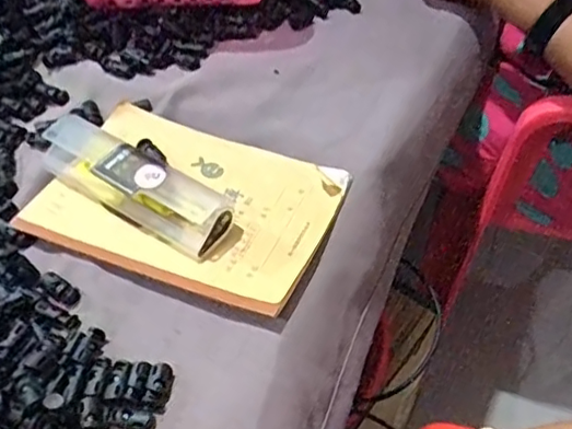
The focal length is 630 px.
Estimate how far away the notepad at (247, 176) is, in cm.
47.8
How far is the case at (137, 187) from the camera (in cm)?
46.2
